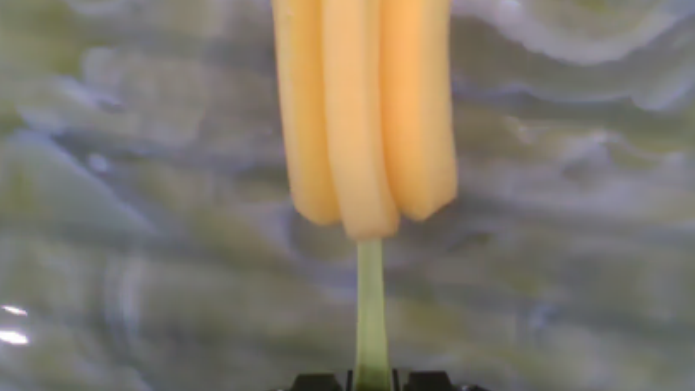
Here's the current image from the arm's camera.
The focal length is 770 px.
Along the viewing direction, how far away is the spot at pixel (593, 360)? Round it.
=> around 11 in
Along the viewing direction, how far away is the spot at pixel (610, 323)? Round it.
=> around 11 in
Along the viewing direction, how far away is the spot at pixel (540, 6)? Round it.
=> around 9 in
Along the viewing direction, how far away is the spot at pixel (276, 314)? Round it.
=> around 12 in
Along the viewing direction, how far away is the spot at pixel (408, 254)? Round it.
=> around 11 in
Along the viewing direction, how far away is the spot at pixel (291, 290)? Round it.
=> around 11 in
